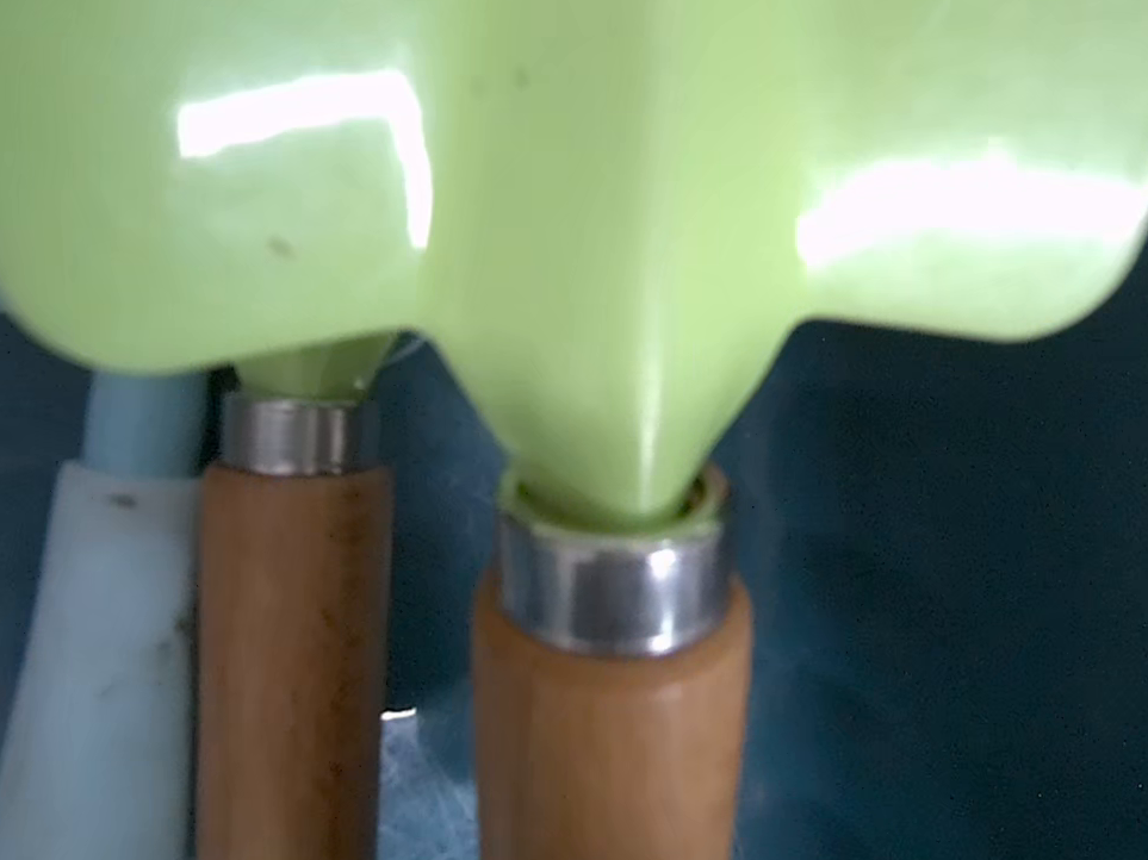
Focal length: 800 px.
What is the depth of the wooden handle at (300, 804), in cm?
9.3
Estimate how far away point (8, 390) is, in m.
0.105
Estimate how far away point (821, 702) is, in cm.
13.2
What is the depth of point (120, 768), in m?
0.095
